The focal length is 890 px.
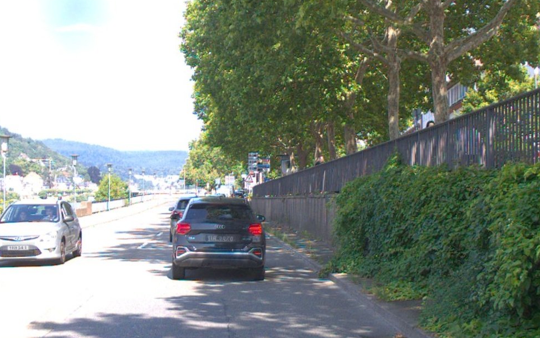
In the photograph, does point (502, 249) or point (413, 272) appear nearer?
point (502, 249)

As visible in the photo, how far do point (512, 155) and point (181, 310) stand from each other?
4.86 m

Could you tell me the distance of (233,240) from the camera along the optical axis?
16073 millimetres

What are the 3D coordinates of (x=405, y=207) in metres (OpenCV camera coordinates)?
(2.26, 0.62, 14.97)

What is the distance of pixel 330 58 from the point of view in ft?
127

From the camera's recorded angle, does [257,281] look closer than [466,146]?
No

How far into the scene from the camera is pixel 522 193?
28.5ft

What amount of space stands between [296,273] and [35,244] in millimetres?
6281

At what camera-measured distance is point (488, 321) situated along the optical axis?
9265mm

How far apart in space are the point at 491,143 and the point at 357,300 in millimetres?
3347

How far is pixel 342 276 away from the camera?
653 inches

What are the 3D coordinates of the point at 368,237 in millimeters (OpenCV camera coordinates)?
(1968, 1324, 17993)

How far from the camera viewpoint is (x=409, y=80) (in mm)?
51506

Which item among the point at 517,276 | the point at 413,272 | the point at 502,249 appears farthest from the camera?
the point at 413,272

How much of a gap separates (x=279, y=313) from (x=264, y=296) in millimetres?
1987

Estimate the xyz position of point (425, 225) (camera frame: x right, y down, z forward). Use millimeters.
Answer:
(2203, 756, 12675)

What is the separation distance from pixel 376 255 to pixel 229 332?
6.89 m

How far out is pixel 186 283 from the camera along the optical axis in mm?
16094

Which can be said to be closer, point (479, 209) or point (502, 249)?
point (502, 249)

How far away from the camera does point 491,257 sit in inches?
371

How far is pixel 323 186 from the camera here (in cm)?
2990

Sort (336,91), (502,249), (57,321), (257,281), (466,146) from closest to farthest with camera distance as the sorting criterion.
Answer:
1. (502,249)
2. (57,321)
3. (466,146)
4. (257,281)
5. (336,91)

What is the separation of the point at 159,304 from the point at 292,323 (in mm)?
2505
